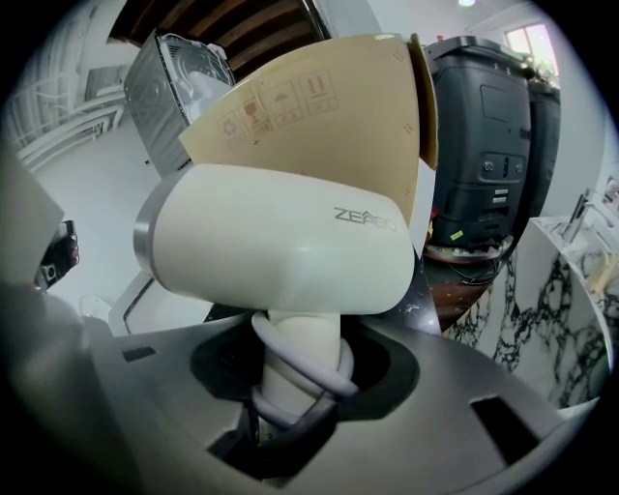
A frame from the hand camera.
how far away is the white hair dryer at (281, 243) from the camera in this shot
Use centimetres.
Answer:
5.8 cm
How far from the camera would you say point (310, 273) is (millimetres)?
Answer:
62 mm
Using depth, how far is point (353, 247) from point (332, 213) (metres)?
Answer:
0.018 m
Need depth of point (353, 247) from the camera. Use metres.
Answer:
0.063 m
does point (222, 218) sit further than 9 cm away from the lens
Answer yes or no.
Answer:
No
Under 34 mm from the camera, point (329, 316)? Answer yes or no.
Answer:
No
